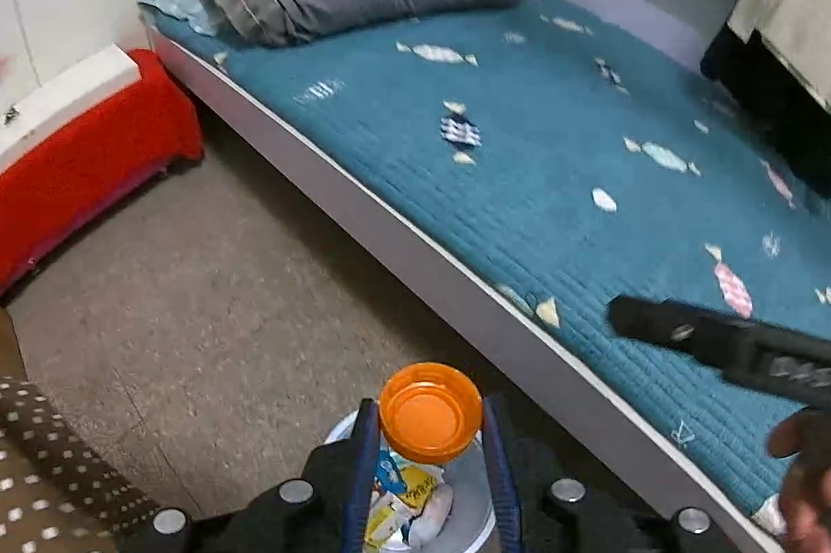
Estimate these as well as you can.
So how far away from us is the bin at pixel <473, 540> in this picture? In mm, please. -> approximately 500 millimetres
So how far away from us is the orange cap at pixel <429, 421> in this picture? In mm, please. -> approximately 116 millimetres
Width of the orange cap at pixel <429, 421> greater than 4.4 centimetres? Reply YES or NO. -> NO
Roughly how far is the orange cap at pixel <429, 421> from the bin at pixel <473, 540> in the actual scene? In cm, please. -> approximately 48 centimetres
